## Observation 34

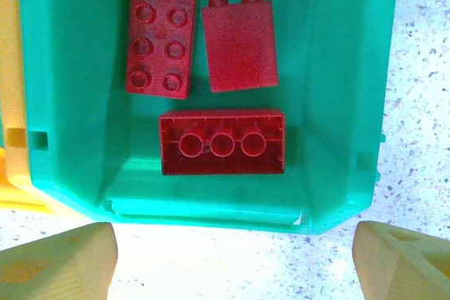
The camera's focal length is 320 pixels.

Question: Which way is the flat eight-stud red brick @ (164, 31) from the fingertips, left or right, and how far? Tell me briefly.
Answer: 3.3 centimetres to the left, more or less.

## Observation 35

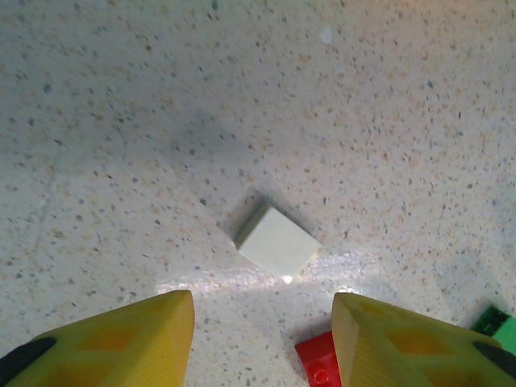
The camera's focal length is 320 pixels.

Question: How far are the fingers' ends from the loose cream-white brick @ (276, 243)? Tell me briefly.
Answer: Close to 8.3 centimetres.

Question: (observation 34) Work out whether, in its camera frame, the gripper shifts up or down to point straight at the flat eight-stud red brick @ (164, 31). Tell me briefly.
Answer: Shift up.

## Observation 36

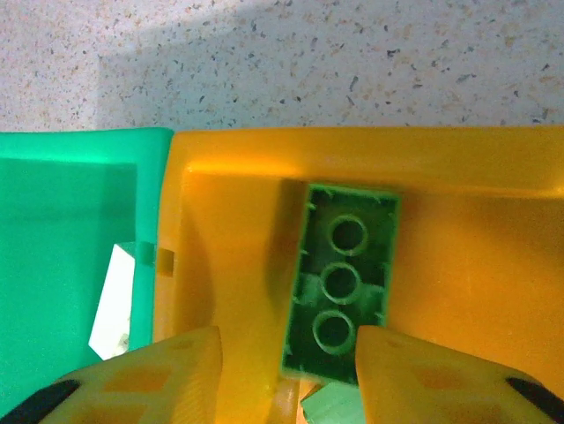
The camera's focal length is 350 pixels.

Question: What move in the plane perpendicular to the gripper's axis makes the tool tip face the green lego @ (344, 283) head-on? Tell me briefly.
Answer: That's 1.9 centimetres to the right and 0.0 centimetres up.

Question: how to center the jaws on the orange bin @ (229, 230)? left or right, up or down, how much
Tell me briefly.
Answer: 1.7 centimetres to the left and 2.4 centimetres up.

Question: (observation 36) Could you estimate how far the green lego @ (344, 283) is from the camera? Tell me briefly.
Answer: 11.6 centimetres from the camera.

